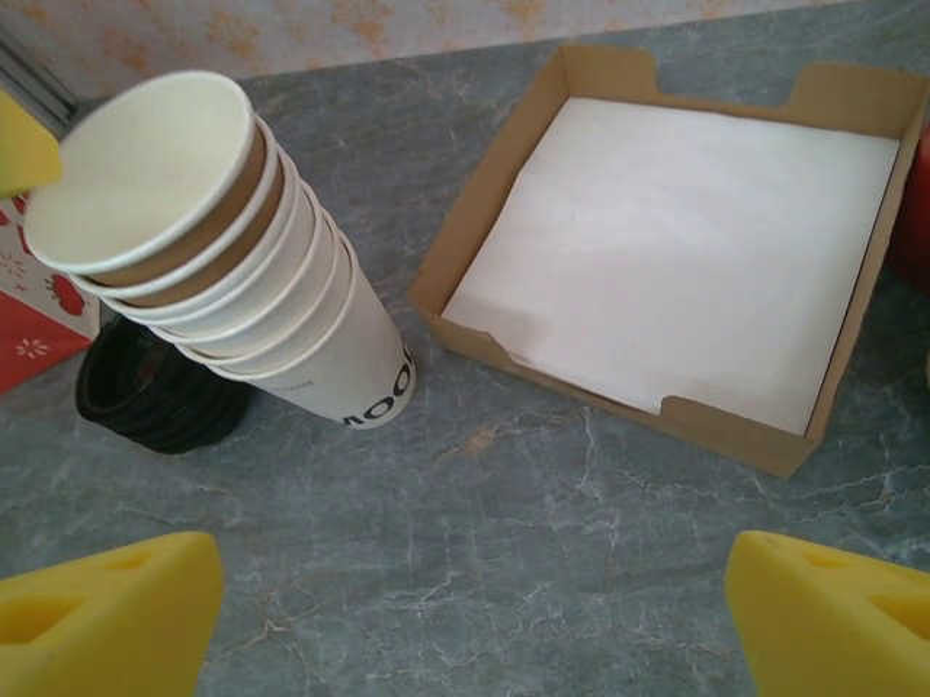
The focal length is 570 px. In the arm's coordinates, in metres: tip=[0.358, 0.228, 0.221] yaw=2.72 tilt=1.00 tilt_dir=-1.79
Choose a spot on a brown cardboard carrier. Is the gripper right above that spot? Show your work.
Brown cardboard carrier: pixel (837, 98)
Where the gripper would land: (601, 623)
Offset right in the image ≈ 0.162 m
Offset up in the image ≈ 0.258 m
Image right, in the arm's axes = (cos(yaw), sin(yaw)) = (cos(2.72), sin(2.72)) = (-0.912, 0.409)
Image up, in the arm's axes = (-sin(yaw), cos(yaw)) = (-0.409, -0.912)
Move = offset right * image right + offset up * image up = 0.162 * (-0.912, 0.409) + 0.258 * (-0.409, -0.912) = (-0.253, -0.169) m
Target = tip + move = (0.358, 0.228) + (-0.253, -0.169) = (0.105, 0.059) m
Length of the move = sqrt((-0.253)^2 + (-0.169)^2) = 0.304 m
Lined up (within 0.02 m)? 0.304 >= 0.02, so no
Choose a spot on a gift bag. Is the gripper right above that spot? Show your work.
Gift bag: pixel (50, 320)
Where the gripper would land: (601, 623)
Offset right in the image ≈ -0.370 m
Offset up in the image ≈ 0.202 m
Image right, in the arm's axes = (cos(yaw), sin(yaw)) = (cos(2.72), sin(2.72)) = (-0.912, 0.409)
Image up, in the arm's axes = (-sin(yaw), cos(yaw)) = (-0.409, -0.912)
Move = offset right * image right + offset up * image up = -0.370 * (-0.912, 0.409) + 0.202 * (-0.409, -0.912) = (0.255, -0.336) m
Target = tip + move = (0.358, 0.228) + (0.255, -0.336) = (0.613, -0.108) m
Length of the move = sqrt(0.255^2 + (-0.336)^2) = 0.422 m
Lined up (within 0.02 m)? 0.422 >= 0.02, so no
